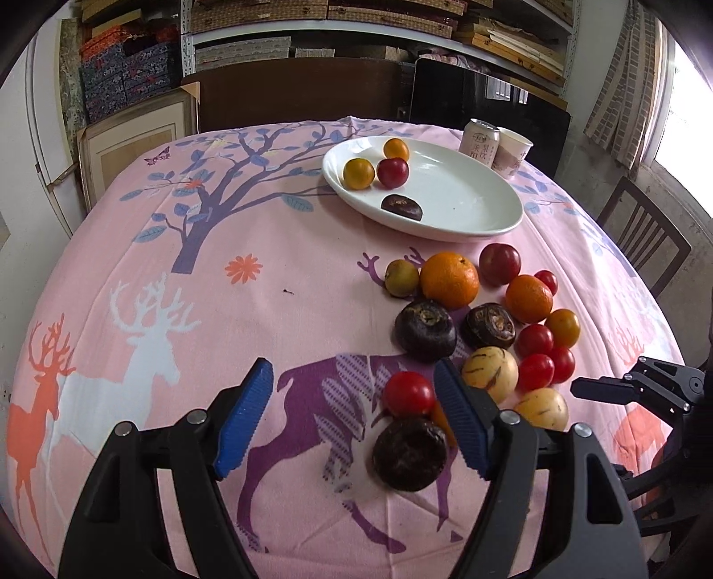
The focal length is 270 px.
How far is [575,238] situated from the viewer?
30.7cm

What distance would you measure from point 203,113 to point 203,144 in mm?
678

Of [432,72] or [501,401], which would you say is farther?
[432,72]

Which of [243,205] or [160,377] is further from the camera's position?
[243,205]

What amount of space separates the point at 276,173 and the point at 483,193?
0.289 m

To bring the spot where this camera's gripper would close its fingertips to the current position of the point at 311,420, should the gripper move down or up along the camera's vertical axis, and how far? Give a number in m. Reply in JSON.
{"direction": "down", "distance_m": 0.041}

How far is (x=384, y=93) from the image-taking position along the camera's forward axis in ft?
2.980

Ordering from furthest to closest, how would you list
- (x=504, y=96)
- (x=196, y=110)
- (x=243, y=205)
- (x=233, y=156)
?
1. (x=504, y=96)
2. (x=196, y=110)
3. (x=233, y=156)
4. (x=243, y=205)

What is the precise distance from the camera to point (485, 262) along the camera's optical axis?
225 millimetres

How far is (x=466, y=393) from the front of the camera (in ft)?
0.285

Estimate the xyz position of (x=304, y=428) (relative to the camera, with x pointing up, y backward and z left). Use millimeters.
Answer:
(-80, -147, 29)

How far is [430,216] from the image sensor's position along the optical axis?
0.286m

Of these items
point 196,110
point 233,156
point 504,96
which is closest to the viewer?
point 233,156

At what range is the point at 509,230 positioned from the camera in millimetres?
237

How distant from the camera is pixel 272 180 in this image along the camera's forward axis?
320 millimetres

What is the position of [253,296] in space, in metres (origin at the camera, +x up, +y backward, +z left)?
(-0.003, -0.203, 0.077)

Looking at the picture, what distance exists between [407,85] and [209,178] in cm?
100.8

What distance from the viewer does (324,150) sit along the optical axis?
0.396m

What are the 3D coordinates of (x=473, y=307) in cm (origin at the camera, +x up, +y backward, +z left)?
(-1.2, -21.6, -10.1)

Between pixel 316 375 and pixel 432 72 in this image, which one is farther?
pixel 432 72

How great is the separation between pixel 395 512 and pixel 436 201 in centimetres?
31.7

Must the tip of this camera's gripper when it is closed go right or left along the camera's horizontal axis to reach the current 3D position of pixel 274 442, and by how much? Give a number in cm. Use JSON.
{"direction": "left", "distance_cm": 4.5}

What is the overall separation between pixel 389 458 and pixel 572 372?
0.163 meters

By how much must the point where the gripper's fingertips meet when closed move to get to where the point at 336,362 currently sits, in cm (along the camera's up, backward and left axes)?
(-1.1, -4.6, 1.0)

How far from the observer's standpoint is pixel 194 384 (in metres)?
0.153

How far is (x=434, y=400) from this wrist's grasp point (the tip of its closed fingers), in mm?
54

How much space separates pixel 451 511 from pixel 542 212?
0.423m
